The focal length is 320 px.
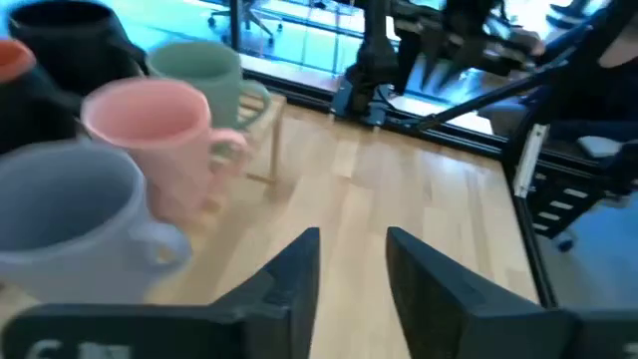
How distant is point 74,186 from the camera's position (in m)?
0.223

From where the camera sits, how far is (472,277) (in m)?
0.070

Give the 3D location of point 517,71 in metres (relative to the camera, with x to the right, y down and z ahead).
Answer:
(0.256, -0.145, 0.417)

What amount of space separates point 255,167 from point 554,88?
23.26 inches

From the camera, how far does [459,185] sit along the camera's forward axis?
0.666 meters

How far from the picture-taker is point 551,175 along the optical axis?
2.419 feet

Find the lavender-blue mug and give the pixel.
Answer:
[70,219]

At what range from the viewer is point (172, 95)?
0.885 feet

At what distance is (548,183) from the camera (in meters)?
0.751

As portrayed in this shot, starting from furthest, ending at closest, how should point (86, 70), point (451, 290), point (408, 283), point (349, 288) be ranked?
1. point (349, 288)
2. point (86, 70)
3. point (408, 283)
4. point (451, 290)

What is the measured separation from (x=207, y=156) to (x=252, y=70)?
622 mm

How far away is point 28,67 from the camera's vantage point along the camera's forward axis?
0.245 m

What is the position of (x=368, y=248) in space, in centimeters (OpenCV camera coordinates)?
(7.5, 10.6, 51.8)

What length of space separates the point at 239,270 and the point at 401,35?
41.6cm

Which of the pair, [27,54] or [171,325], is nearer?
[171,325]

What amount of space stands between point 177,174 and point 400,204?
0.432 m

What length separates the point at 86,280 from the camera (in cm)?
18.9

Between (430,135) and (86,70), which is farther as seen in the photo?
(430,135)
